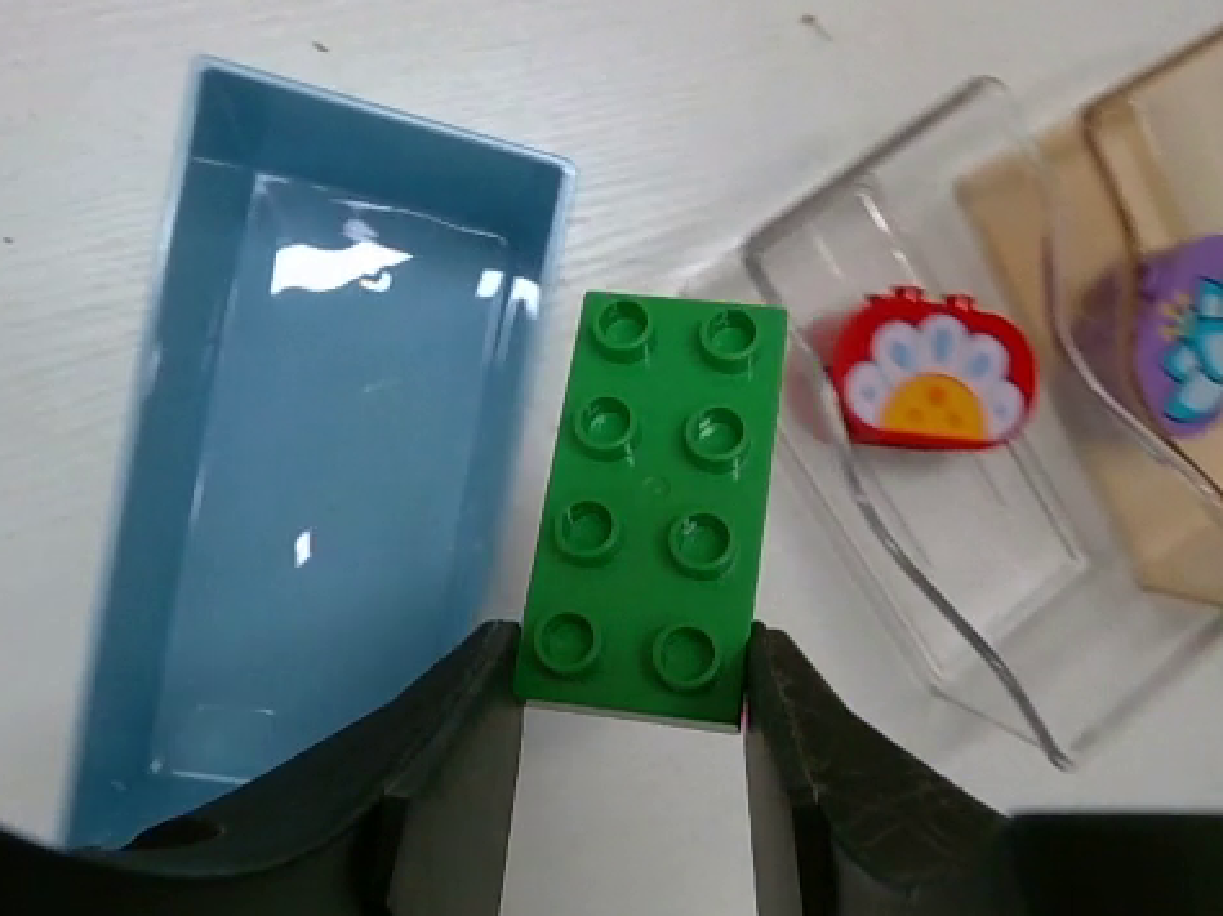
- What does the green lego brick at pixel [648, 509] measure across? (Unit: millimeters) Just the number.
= 31
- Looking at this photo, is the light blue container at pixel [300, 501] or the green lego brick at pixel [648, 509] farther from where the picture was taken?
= light blue container
